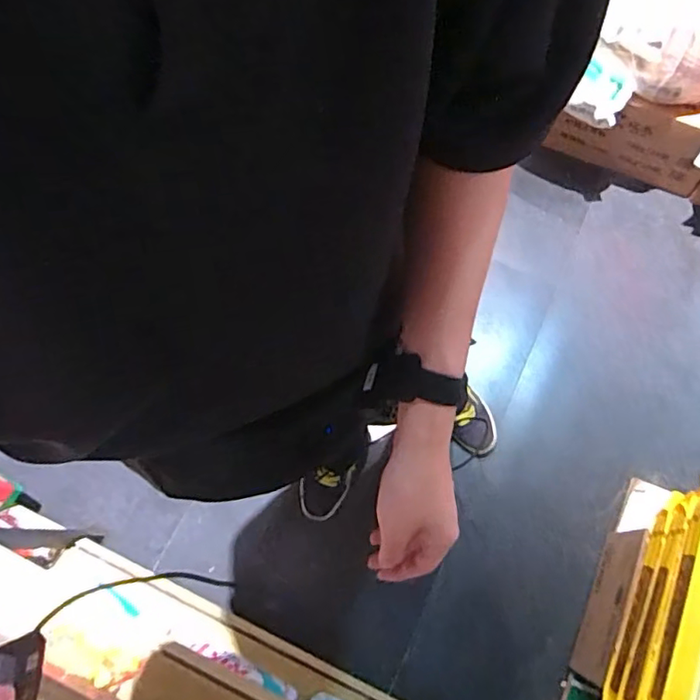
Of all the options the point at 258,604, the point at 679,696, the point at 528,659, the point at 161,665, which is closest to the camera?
the point at 679,696

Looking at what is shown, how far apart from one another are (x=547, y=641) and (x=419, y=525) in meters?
1.002

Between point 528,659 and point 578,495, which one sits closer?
point 528,659

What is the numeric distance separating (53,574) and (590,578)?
1142 mm

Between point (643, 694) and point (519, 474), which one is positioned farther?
point (519, 474)

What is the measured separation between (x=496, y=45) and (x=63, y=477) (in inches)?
58.14

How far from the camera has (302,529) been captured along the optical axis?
56.51 inches

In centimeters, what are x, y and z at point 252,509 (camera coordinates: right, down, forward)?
(-22.1, 38.6, 143.5)

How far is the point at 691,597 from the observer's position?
79.9cm

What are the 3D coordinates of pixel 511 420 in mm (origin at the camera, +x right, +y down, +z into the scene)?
(418, 176, 1405)

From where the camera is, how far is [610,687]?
947 mm

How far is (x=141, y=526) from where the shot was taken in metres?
1.406

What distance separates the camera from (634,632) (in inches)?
36.99

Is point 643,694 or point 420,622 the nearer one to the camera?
point 643,694

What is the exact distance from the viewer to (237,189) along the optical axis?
0.268 m

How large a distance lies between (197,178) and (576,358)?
135.5cm

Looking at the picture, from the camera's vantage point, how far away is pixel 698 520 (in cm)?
85.5

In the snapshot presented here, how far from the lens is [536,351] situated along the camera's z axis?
1.449 meters

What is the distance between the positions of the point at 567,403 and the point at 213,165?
132.3 centimetres

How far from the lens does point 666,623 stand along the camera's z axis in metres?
0.823

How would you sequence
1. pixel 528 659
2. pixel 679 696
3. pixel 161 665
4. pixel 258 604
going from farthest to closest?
pixel 258 604
pixel 528 659
pixel 161 665
pixel 679 696

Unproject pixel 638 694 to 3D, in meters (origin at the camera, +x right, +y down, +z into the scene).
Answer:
(0.446, 0.527, 0.829)

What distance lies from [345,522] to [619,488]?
67.8 cm
